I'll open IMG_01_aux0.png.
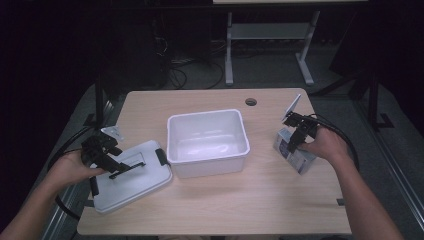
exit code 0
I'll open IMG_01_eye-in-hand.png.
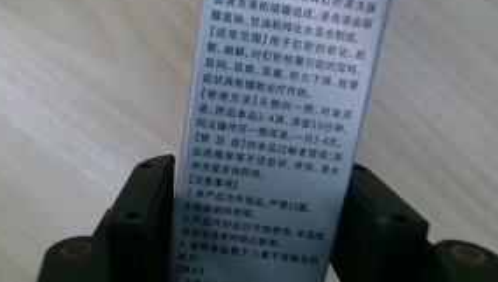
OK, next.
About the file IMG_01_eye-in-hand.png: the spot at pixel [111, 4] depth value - 15 cm.
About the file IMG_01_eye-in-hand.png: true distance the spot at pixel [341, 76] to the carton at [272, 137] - 2 cm.
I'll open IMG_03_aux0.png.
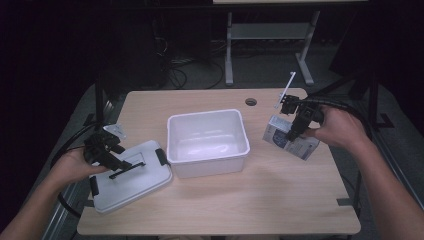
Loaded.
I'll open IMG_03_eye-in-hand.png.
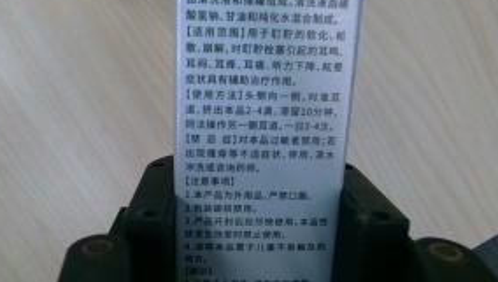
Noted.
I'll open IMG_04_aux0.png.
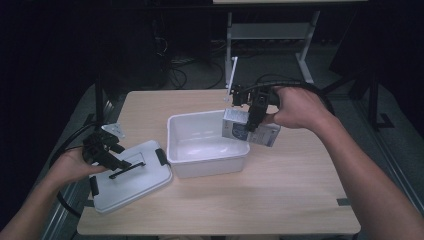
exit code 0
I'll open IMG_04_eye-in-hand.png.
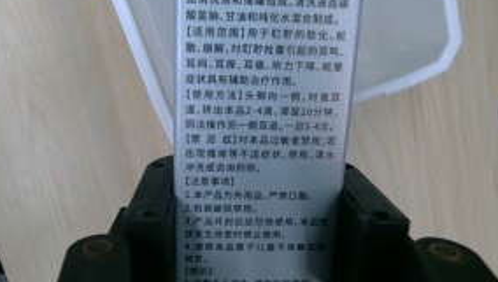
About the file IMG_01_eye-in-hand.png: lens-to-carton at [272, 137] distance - 8 cm.
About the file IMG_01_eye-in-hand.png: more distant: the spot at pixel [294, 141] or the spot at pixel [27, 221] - The spot at pixel [27, 221].
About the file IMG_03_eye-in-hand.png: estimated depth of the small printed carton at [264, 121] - 8 cm.
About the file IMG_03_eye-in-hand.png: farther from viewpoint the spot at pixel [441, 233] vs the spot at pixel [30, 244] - The spot at pixel [441, 233].
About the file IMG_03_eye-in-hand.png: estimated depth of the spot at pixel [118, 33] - 26 cm.
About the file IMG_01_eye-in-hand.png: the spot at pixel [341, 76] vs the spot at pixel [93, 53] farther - The spot at pixel [93, 53].
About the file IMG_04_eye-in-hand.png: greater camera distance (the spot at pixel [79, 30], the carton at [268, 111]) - The spot at pixel [79, 30].
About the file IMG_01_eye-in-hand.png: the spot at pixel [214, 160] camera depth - 8 cm.
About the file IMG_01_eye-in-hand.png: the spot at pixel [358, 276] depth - 8 cm.
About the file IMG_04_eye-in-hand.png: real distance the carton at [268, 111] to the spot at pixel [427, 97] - 34 cm.
